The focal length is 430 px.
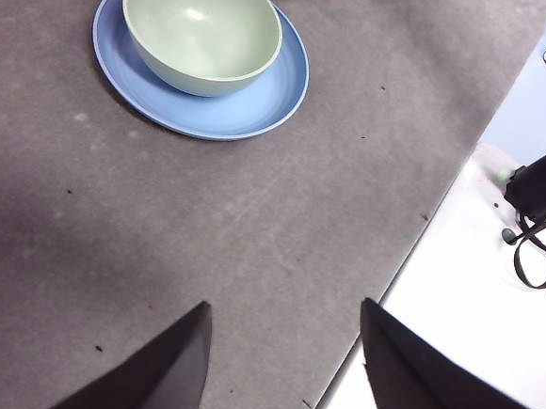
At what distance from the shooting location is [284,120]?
436 millimetres

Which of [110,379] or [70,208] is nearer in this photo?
[110,379]

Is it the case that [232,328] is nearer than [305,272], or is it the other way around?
[232,328]

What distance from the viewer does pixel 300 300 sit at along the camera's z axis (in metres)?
0.363

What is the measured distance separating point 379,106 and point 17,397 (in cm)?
42.4

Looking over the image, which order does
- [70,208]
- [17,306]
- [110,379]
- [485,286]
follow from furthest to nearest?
[485,286]
[70,208]
[17,306]
[110,379]

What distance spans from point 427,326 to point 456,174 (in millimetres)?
184

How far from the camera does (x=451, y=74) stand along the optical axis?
54.7 centimetres

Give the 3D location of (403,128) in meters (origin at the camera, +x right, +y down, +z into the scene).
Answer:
(0.148, -0.087, 0.482)

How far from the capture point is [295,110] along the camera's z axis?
1.354 ft

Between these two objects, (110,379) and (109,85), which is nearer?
(110,379)

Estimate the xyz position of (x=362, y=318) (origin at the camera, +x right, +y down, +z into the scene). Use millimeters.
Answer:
(24, 31, 114)

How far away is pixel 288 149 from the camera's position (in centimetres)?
42.4

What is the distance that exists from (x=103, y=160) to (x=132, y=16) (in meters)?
0.135

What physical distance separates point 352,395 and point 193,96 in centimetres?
30.0

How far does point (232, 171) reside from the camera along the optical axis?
39.4 centimetres

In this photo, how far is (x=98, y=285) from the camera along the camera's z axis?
1.048 feet

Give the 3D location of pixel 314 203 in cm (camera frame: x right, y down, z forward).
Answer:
(4.0, -0.1, 40.7)

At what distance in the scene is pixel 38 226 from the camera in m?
0.323

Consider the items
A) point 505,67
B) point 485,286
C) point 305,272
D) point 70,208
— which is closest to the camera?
point 70,208

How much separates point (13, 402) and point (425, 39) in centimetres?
57.7

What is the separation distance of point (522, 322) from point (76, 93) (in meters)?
0.474

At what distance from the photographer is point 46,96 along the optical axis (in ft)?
1.205
